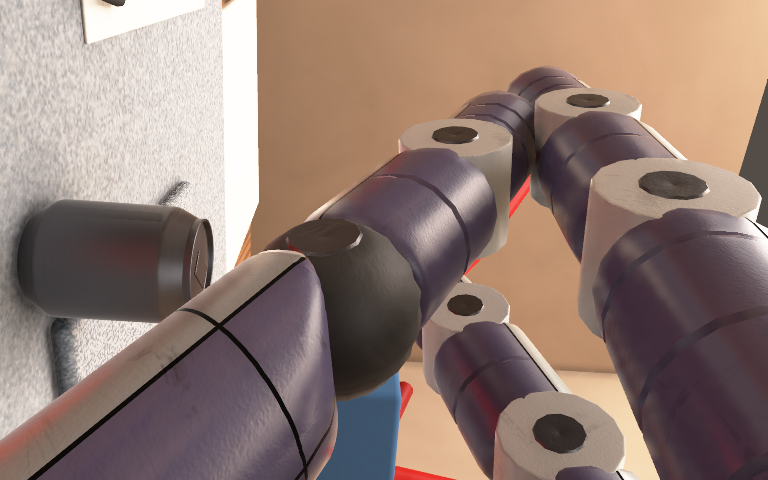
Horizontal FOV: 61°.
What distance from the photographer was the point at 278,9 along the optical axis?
6.410ft

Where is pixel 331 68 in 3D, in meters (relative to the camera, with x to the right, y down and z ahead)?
(-0.164, -0.537, 2.023)

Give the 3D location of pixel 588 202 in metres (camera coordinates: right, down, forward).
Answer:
(0.039, -0.007, 0.122)

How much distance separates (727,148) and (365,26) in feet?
4.125

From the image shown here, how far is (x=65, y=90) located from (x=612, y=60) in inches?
76.43

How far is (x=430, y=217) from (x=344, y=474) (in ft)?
3.576

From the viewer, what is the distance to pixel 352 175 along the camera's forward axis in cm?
215.9

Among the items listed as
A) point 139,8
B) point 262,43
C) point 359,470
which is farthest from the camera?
point 262,43

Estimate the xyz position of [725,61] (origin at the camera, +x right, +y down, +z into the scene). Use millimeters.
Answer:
(1075, -562, 2035)

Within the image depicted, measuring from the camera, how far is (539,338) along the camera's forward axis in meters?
2.414

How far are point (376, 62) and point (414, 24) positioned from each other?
162mm

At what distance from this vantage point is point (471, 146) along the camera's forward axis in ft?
0.461

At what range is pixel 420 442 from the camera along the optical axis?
202.7cm

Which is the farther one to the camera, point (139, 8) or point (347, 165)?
point (347, 165)

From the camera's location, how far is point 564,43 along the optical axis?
6.582 feet

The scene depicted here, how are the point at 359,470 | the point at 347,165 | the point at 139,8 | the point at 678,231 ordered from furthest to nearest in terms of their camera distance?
the point at 347,165
the point at 359,470
the point at 139,8
the point at 678,231

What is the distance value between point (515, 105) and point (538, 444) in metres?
0.085

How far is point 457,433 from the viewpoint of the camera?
2082mm

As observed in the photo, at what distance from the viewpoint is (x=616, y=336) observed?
9.9 centimetres

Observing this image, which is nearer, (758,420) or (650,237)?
(758,420)

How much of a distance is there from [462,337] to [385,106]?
1949mm

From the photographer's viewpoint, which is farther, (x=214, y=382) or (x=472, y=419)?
(x=472, y=419)

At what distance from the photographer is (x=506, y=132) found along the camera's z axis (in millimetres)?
147
